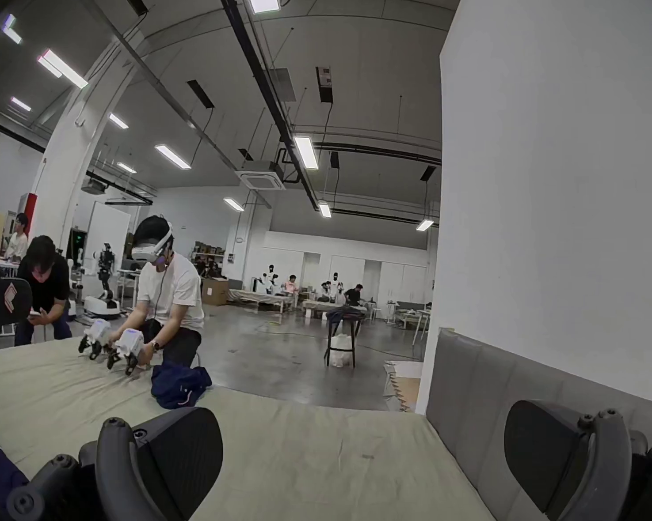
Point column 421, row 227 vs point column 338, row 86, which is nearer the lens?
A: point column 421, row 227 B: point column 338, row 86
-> B
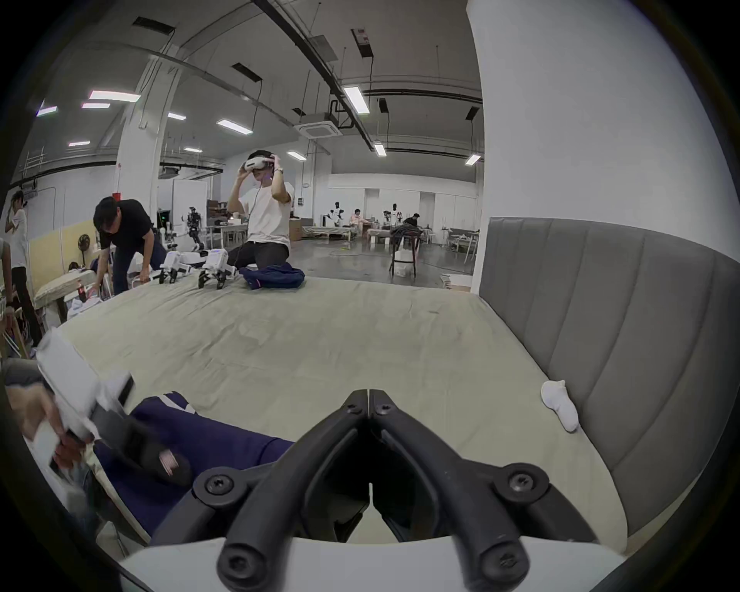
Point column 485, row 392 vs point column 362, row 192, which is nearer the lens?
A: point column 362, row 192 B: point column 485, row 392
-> B
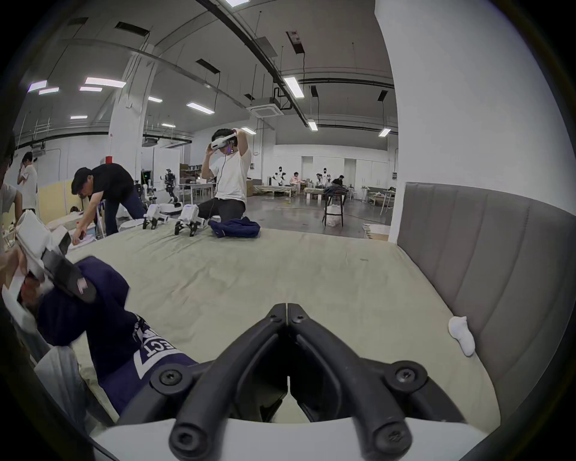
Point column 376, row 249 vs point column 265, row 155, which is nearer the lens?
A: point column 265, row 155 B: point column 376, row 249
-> B
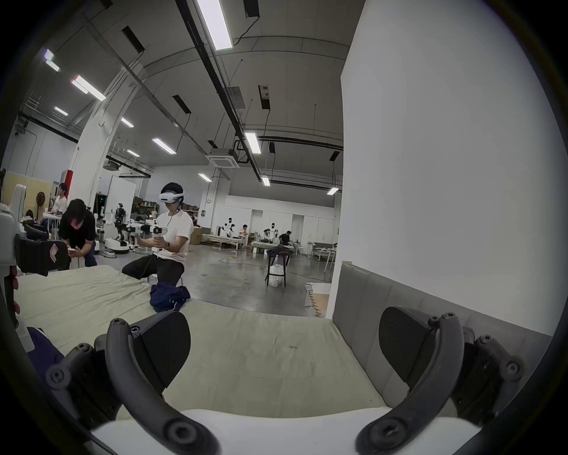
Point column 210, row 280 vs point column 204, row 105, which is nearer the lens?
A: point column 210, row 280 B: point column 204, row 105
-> A
